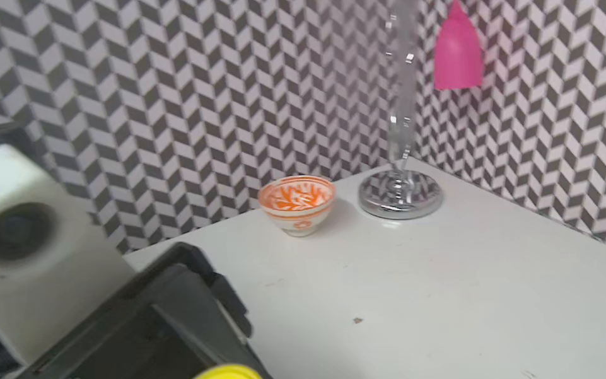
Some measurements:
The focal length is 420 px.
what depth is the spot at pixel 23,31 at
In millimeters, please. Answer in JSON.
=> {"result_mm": 579}
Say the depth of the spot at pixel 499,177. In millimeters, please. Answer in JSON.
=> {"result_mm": 709}
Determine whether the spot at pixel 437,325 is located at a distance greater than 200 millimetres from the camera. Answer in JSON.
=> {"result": true}
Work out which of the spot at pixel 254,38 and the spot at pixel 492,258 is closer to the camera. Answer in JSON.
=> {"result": "spot at pixel 492,258"}
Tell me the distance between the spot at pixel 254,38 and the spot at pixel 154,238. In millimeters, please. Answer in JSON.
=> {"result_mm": 339}
